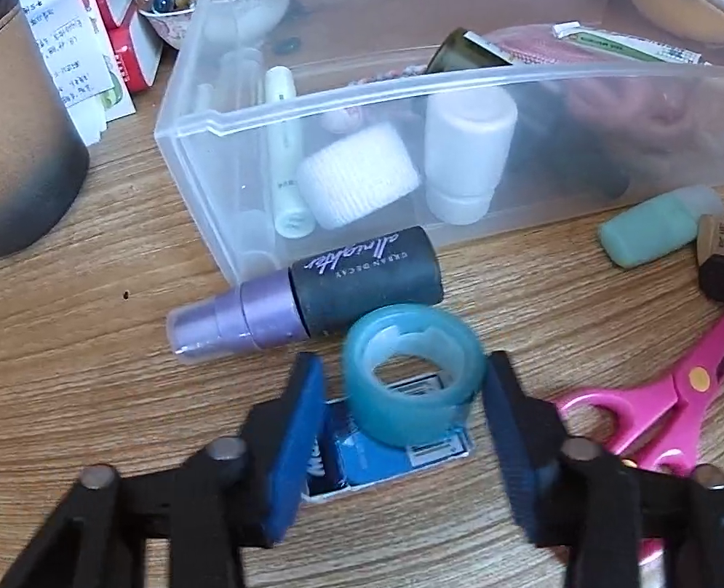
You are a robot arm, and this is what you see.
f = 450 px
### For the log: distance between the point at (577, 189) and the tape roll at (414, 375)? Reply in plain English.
About 9.0 centimeters apart.

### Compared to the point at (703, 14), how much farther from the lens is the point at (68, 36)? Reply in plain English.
The point at (68, 36) is 2.7 centimeters farther back.

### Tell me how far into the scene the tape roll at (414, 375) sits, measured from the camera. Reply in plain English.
Estimated at 13.7 centimeters.

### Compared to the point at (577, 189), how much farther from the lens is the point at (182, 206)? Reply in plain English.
The point at (182, 206) is 3.9 centimeters farther back.

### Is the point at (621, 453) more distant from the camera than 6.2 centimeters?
Yes

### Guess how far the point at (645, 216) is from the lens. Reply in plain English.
Somewhere near 14.8 centimeters.

